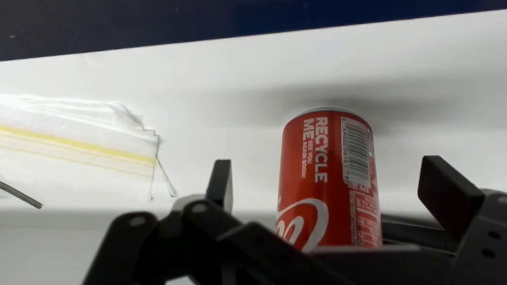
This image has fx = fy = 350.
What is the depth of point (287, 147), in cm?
20.8
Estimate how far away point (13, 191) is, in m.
0.379
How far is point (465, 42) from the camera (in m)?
0.158
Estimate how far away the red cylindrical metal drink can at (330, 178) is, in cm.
19.1
